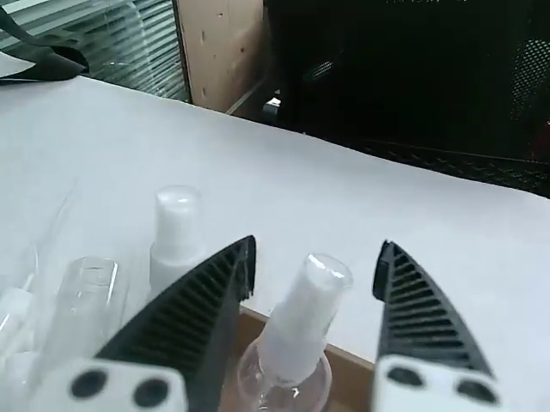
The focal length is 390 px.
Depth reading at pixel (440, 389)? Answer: approximately 3 inches
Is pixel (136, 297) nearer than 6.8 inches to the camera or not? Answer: no
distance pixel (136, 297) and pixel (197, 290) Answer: approximately 11 inches
